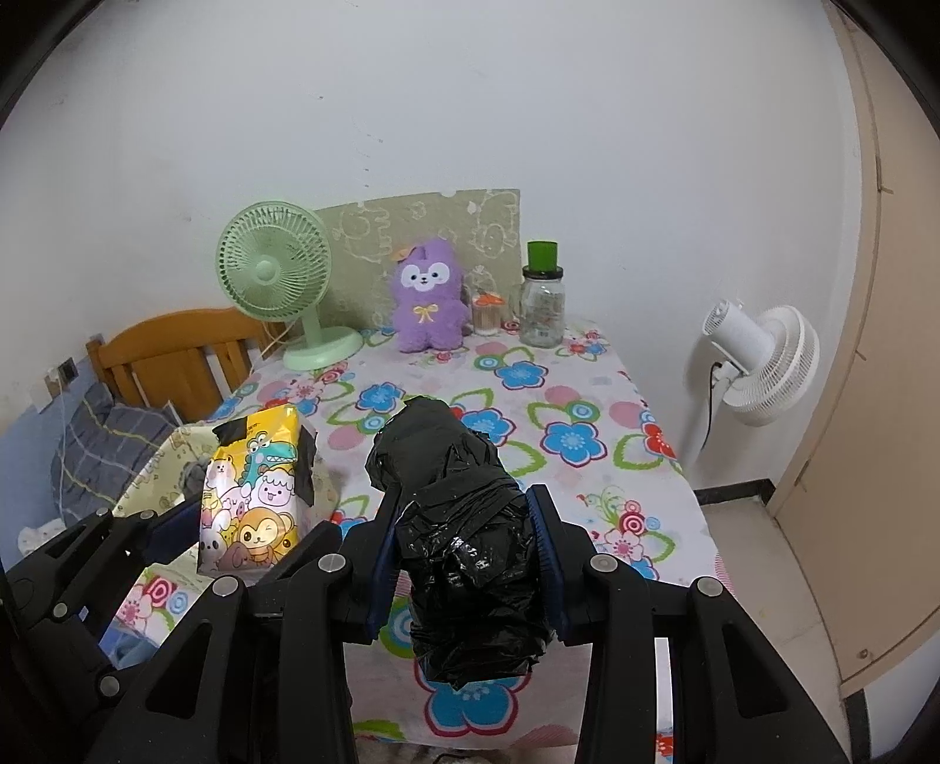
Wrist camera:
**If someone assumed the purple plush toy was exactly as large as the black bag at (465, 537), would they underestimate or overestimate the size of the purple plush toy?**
underestimate

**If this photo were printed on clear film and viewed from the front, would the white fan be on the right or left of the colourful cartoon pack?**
right

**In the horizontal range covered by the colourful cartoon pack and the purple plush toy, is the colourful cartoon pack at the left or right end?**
left

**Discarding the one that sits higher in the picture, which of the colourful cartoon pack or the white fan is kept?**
the colourful cartoon pack

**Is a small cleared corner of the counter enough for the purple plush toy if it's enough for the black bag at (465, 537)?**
no

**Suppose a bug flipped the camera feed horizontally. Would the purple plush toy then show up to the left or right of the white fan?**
right

